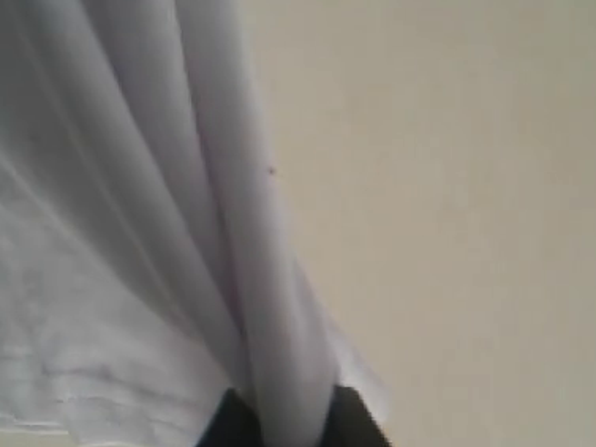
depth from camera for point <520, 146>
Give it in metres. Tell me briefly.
Looking through the camera, point <520, 146> is about 0.373 m away.
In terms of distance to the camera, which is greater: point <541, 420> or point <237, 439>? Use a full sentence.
Of the pair point <541, 420> and point <237, 439>, the one farther out is point <541, 420>.
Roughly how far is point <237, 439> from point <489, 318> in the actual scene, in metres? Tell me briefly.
The straight-line distance between point <237, 439> and point <489, 318> is 0.298 m.
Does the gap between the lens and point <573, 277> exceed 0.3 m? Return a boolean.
True
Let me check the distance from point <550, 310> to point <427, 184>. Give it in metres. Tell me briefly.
The distance of point <550, 310> from point <427, 184> is about 0.098 m.
